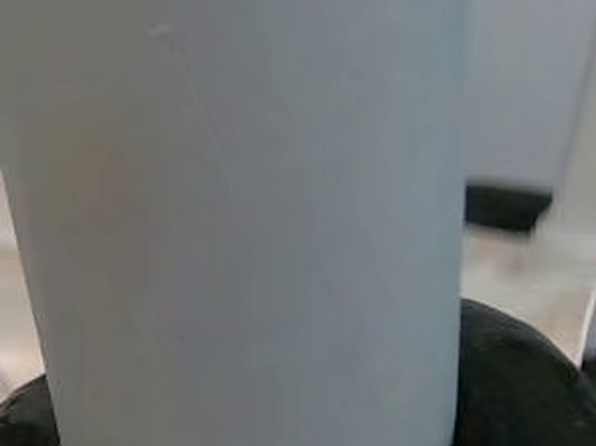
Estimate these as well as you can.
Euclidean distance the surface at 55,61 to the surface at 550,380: 5 centimetres
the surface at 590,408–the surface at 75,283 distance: 4 centimetres
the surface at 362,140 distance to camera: 6 centimetres
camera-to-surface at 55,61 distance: 6 centimetres
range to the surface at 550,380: 7 centimetres
